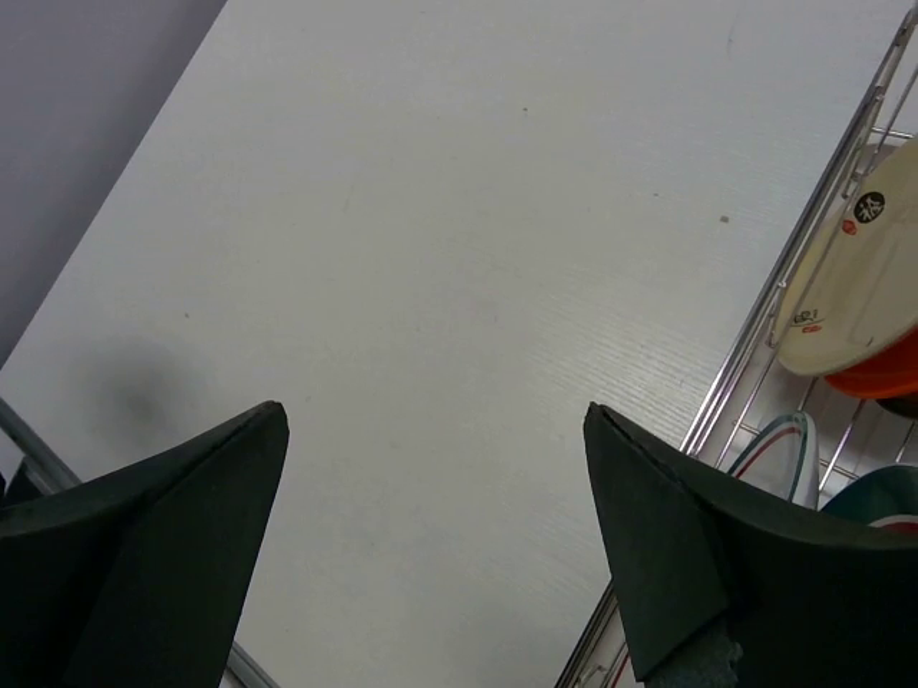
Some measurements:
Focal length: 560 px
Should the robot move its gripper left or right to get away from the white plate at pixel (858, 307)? Left
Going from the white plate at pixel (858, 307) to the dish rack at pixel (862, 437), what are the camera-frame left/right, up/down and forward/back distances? Right: 4.6 cm / down: 7.3 cm / forward: 6.1 cm
